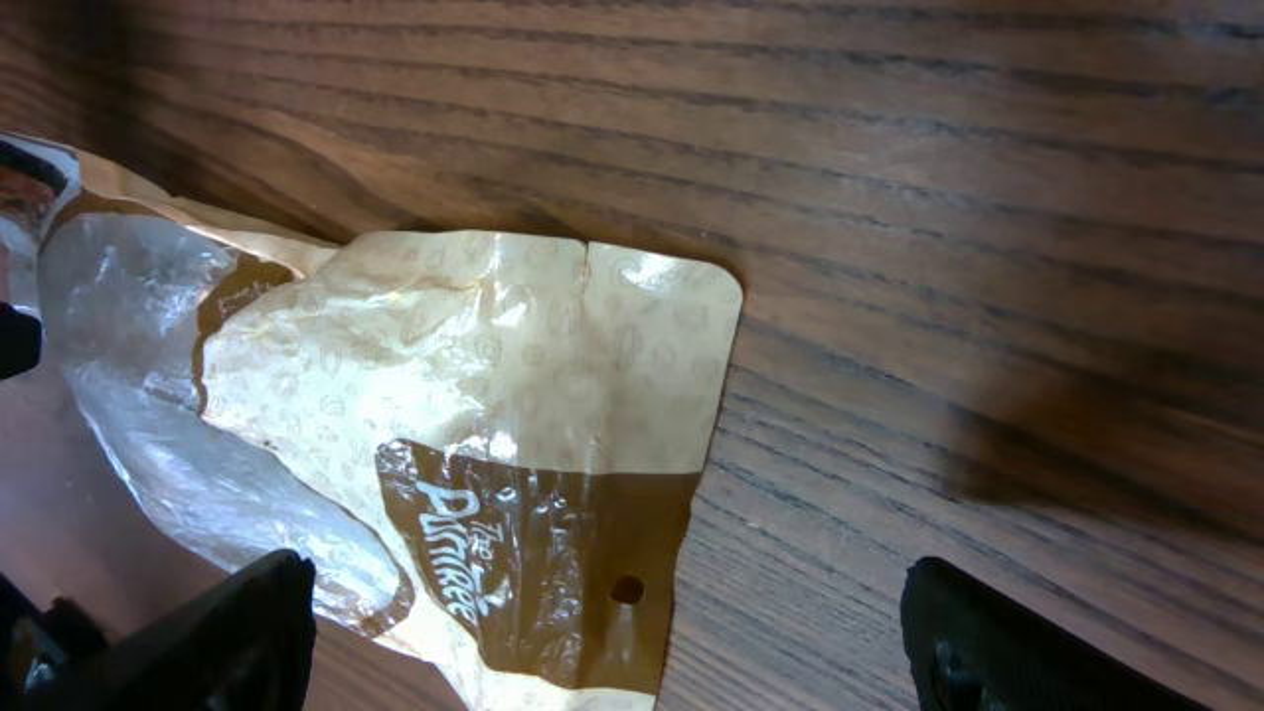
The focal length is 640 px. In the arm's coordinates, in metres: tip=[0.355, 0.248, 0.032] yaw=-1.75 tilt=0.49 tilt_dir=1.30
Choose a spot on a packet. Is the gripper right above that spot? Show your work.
Packet: pixel (409, 403)
Going straight down, the gripper lands at: (718, 463)
Error right in the picture ≈ -0.060 m
Error up in the picture ≈ 0.008 m
Picture right, in the arm's axes = (cos(yaw), sin(yaw)) = (cos(-1.75), sin(-1.75)) = (-0.178, -0.984)
Picture up, in the arm's axes = (-sin(yaw), cos(yaw)) = (0.984, -0.178)
Move = error right * picture right + error up * picture up = -0.060 * (-0.178, -0.984) + 0.008 * (0.984, -0.178) = (0.019, 0.058) m
New position = tip + move = (0.355, 0.248) + (0.019, 0.058) = (0.374, 0.306) m
Length of the move = sqrt(0.019^2 + 0.058^2) = 0.061 m
Lined up (within 0.02 m)? 0.061 >= 0.02, so no
